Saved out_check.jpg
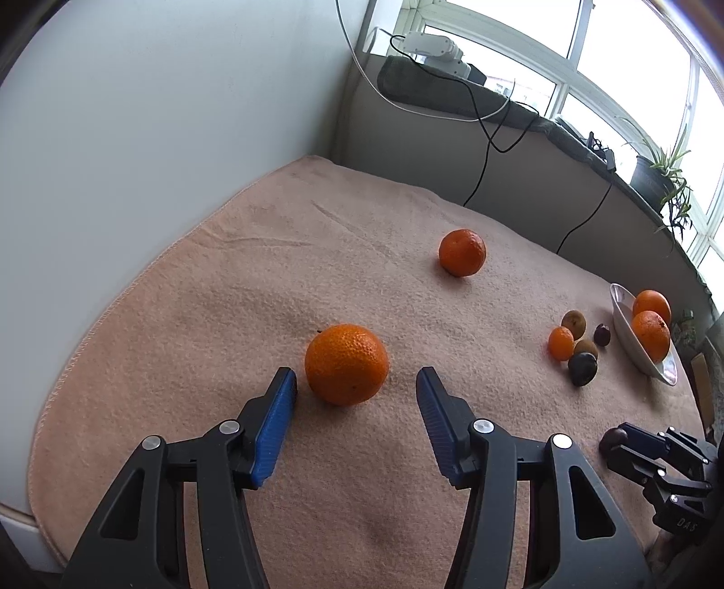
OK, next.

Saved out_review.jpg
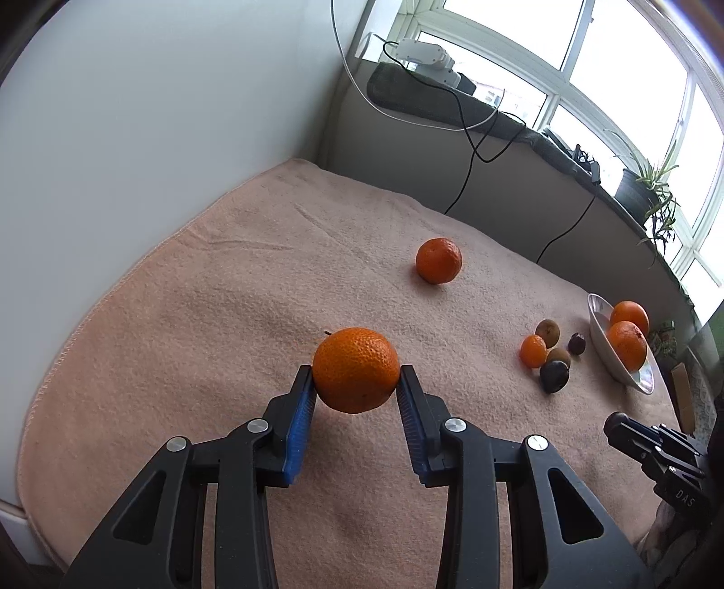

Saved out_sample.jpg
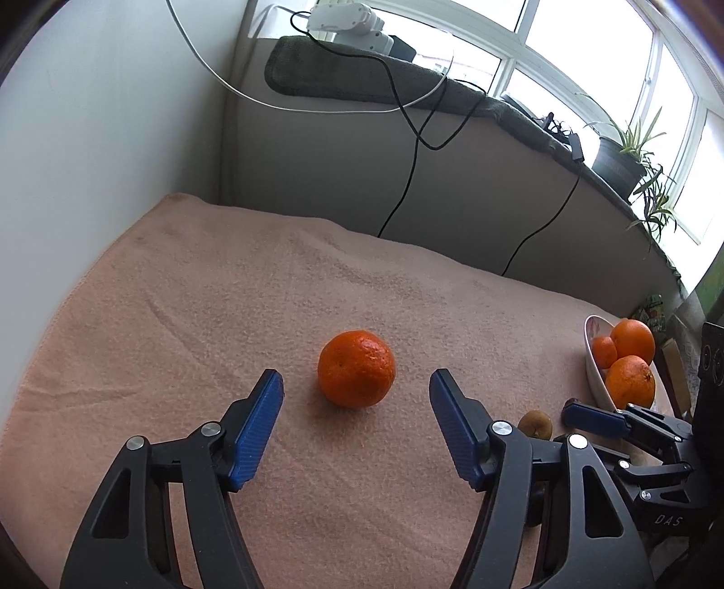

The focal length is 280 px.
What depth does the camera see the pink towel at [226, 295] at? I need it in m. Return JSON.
{"value_m": 0.174}
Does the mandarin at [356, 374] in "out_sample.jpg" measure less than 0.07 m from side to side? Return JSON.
{"value": true}
